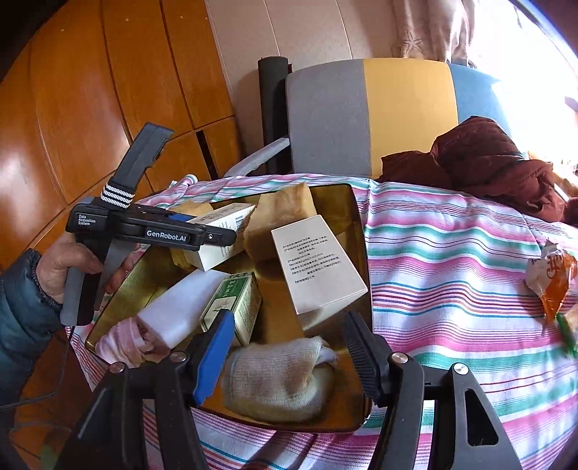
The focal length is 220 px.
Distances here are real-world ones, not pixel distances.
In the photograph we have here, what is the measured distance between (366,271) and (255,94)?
1403 millimetres

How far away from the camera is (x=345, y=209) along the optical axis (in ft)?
0.959

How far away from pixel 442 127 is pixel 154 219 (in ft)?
3.129

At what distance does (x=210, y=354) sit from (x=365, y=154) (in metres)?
0.937

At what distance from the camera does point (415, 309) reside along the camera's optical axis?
177 millimetres

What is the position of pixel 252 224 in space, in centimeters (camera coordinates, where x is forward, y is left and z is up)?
(23.9, 3.8, 3.2)

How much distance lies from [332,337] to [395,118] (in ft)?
2.902

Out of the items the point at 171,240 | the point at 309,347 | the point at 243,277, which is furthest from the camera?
the point at 243,277

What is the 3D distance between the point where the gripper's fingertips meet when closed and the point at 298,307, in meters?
0.013

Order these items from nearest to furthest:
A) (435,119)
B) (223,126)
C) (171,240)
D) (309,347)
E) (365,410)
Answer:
(365,410) → (309,347) → (171,240) → (435,119) → (223,126)

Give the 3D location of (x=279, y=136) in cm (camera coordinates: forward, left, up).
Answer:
(103.7, 4.2, 60.7)

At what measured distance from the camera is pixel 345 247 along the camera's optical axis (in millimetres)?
256

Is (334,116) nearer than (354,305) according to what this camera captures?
No

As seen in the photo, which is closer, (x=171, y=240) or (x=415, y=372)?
(x=415, y=372)

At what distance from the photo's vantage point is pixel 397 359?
0.228 feet

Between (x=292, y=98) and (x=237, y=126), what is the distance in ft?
1.933

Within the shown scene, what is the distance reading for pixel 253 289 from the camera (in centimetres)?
19.6

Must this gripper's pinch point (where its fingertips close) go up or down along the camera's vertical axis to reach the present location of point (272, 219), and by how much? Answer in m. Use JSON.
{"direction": "up", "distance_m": 0.073}

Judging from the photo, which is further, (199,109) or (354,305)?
(199,109)

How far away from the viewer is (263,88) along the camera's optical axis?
0.925 m

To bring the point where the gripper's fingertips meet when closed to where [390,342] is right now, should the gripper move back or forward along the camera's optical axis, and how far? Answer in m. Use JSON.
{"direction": "forward", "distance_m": 0.030}

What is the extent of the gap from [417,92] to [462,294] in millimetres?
857

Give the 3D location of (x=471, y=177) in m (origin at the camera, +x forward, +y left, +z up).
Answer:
(0.295, -0.349, 0.146)

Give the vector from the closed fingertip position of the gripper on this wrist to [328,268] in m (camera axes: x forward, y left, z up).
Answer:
(0.029, -0.028, 0.026)

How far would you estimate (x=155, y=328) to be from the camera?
164 millimetres

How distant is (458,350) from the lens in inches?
5.22

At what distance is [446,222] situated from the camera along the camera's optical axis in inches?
10.27
